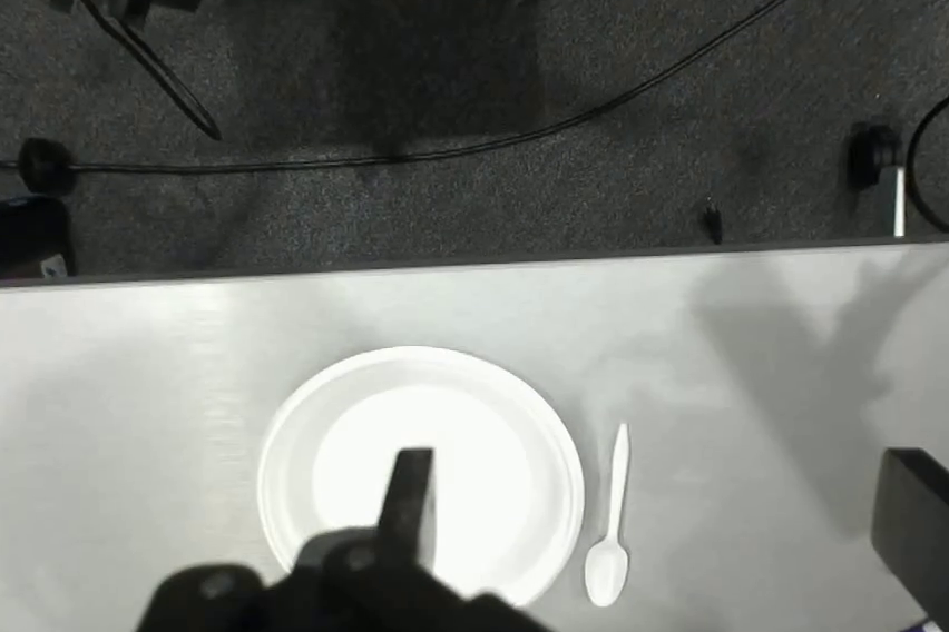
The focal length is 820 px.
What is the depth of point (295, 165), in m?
1.269
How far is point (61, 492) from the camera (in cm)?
58.3
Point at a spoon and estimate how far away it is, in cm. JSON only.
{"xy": [606, 561], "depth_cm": 59.9}
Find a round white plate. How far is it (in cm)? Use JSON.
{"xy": [403, 397], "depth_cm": 55.7}
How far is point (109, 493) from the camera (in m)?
0.584
